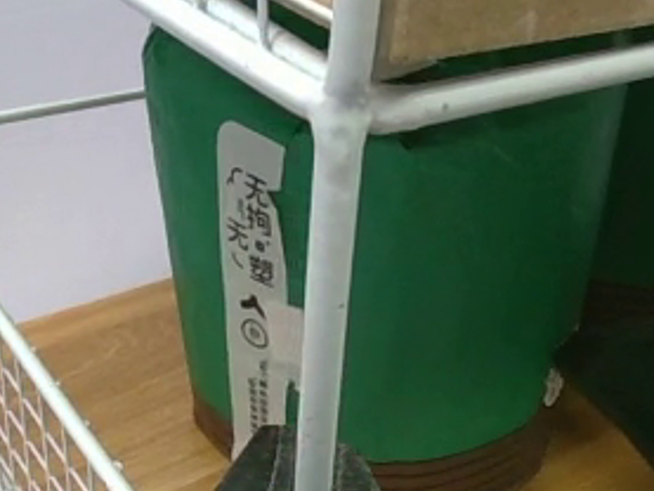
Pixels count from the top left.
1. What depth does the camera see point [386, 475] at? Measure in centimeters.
The camera is 22.6 cm from point [386, 475].
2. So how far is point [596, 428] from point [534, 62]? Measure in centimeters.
Best guess: 20.9 cm.
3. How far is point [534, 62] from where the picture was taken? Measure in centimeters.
It's 9.0 cm away.
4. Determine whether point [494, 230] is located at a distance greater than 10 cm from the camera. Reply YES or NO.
YES
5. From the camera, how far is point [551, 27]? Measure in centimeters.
About 8.7 cm from the camera.
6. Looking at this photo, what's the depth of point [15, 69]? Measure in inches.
Around 22.9 in.
